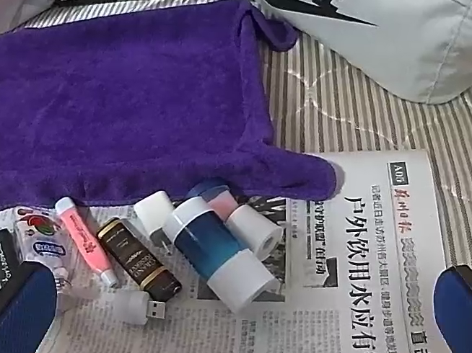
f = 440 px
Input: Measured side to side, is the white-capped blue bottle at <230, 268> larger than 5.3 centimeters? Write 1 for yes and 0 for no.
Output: 0
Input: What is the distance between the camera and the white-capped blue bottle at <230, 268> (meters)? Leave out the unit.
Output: 0.27
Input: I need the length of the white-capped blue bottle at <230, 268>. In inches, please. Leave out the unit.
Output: 3
